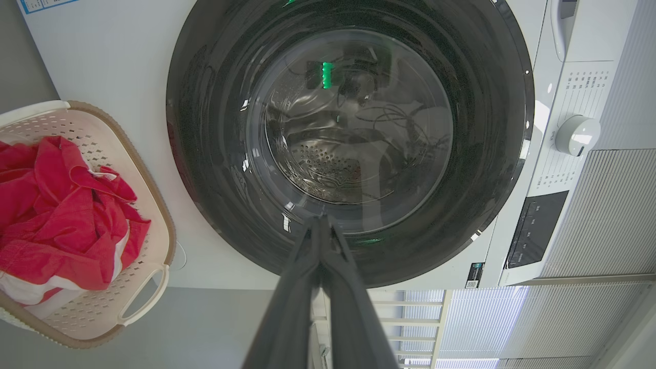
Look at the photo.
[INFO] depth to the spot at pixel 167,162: 14.5 inches
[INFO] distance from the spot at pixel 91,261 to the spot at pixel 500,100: 19.5 inches
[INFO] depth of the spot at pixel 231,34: 10.2 inches
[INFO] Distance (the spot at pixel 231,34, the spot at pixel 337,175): 8.8 inches
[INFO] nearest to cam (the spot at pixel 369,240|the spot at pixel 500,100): the spot at pixel 500,100
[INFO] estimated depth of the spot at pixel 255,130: 13.9 inches
